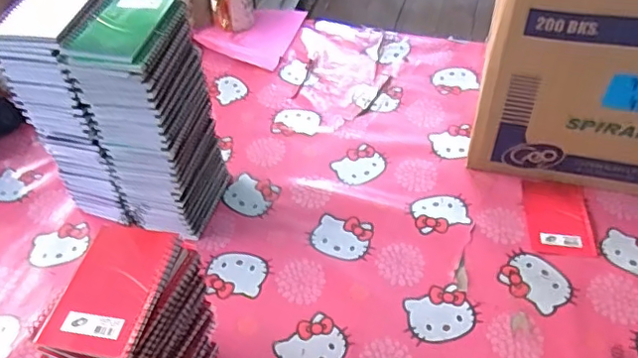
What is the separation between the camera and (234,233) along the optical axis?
0.756m

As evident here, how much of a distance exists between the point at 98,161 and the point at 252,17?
0.521 meters

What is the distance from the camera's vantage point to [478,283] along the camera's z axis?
680mm

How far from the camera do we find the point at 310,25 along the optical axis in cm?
112.2

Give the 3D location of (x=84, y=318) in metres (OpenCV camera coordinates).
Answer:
(-0.198, 0.118, 0.451)

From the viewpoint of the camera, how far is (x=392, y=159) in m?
0.848

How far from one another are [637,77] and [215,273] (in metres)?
0.555

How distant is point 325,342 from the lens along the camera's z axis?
2.063ft

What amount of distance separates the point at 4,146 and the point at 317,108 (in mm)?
516

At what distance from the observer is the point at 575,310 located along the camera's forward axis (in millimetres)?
648

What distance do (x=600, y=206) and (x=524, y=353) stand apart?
0.265m

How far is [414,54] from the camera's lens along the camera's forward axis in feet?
3.374

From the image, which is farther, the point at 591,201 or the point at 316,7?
the point at 316,7

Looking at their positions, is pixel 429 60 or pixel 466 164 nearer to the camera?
pixel 466 164

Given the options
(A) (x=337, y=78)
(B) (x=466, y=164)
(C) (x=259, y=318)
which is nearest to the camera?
(C) (x=259, y=318)

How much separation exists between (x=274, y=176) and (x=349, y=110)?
19.2 cm

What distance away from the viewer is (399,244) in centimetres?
72.6

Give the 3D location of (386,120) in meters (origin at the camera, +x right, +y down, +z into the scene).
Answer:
(0.109, -0.093, 0.908)

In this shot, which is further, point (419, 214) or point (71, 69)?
point (419, 214)

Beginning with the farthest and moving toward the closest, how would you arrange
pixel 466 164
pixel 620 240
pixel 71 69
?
pixel 466 164 > pixel 620 240 > pixel 71 69

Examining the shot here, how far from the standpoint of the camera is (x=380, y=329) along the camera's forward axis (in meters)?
0.638

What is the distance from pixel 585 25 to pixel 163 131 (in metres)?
0.480

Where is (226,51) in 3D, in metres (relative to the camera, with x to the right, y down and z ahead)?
(-0.174, -0.239, 1.054)
